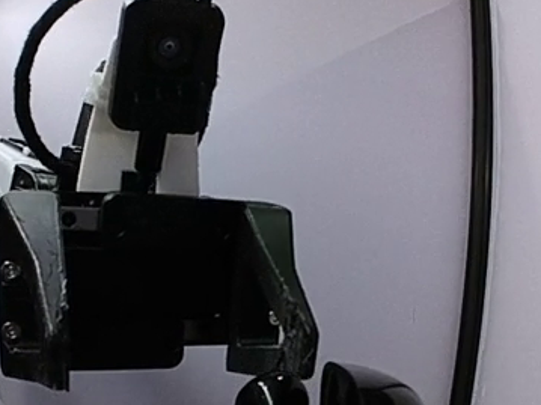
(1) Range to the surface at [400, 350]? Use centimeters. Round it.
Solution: about 86 cm
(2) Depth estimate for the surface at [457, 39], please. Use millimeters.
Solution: about 933 mm
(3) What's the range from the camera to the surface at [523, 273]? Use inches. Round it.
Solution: about 31 in
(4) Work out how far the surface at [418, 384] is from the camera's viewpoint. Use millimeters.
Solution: about 862 mm
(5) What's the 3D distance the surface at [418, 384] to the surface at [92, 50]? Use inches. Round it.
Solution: about 31 in
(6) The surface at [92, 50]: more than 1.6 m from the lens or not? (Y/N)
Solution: N
